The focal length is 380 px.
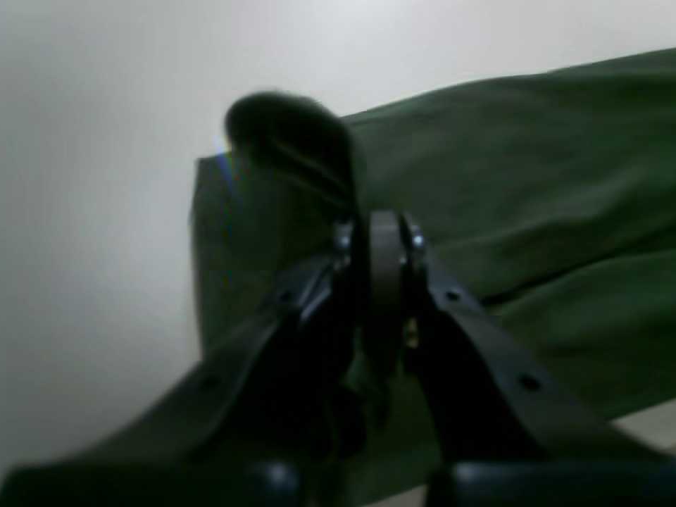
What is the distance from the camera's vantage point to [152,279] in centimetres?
19.8

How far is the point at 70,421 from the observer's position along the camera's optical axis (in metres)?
0.18

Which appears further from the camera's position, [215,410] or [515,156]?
[515,156]

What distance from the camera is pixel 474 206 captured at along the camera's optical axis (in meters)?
0.19

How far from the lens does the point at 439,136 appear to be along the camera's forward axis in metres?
0.20

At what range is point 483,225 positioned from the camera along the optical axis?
7.19 inches

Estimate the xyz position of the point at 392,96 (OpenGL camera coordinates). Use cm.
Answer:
(3.2, 9.0, -21.7)

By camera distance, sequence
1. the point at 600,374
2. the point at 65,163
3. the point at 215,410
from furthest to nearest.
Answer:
the point at 65,163, the point at 600,374, the point at 215,410

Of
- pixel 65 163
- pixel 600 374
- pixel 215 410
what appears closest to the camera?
pixel 215 410

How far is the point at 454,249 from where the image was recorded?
0.18 m

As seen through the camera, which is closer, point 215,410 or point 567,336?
point 215,410

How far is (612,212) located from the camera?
0.18m

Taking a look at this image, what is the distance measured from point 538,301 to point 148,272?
189mm

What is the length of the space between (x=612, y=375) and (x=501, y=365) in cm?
14.3

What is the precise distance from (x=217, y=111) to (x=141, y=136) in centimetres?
4.2

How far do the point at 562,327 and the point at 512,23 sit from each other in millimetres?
196

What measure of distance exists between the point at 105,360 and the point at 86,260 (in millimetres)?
50

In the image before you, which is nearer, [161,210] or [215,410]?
[215,410]

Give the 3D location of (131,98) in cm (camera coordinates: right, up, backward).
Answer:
(-11.2, 8.4, -22.0)

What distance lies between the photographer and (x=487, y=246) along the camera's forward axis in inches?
6.93

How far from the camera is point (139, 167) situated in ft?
0.70

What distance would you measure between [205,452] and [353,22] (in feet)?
0.79

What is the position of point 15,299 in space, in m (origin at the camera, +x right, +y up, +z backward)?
(-0.154, -0.022, -0.197)
